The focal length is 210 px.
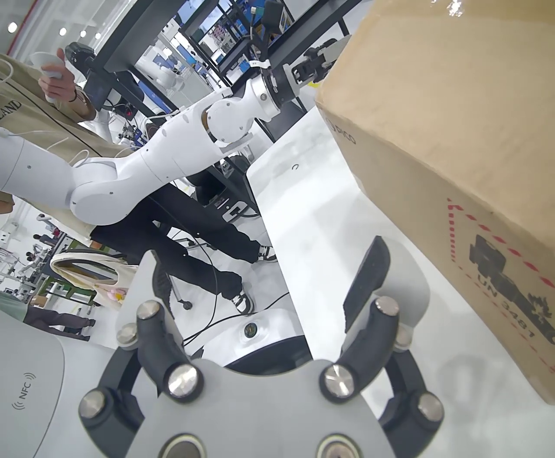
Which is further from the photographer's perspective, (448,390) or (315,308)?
(315,308)

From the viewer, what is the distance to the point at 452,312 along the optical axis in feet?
0.662

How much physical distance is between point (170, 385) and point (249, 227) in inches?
56.86

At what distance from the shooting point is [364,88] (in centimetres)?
16.0

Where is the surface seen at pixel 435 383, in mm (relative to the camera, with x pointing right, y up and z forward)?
(158, -136, 186)

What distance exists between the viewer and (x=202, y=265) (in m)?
1.051

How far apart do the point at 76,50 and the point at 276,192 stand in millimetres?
1719

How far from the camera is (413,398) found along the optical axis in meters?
0.065

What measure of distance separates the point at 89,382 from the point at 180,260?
28.70 inches

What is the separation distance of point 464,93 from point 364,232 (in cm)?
21.3

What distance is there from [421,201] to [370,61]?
0.413 feet

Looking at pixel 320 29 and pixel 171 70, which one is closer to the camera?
pixel 320 29

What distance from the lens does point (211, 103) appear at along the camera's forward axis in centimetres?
39.2

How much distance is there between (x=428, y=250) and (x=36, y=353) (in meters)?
0.457

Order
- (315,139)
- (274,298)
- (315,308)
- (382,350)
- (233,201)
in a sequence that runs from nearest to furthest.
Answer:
(382,350), (315,308), (315,139), (274,298), (233,201)

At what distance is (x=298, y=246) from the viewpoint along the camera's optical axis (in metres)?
0.361

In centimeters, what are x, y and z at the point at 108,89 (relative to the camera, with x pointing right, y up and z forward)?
(-91.6, 85.8, 114.7)

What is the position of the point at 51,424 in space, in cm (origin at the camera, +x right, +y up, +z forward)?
(-22.4, -19.4, 20.0)

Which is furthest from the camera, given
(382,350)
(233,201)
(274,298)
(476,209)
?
(233,201)

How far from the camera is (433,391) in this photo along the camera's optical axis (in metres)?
0.185

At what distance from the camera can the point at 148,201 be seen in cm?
84.4

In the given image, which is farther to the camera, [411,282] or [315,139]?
[315,139]

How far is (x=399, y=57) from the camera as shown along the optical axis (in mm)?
142
